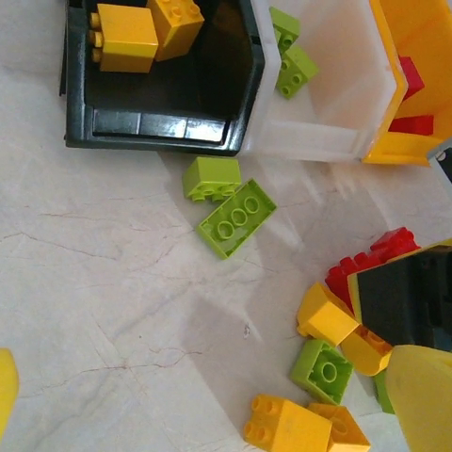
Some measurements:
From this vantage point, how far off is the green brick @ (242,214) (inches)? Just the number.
10.9

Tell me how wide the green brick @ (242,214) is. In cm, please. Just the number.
3.2

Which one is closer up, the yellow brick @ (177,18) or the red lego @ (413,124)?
yellow brick

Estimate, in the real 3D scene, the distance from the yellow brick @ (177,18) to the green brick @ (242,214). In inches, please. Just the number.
5.9

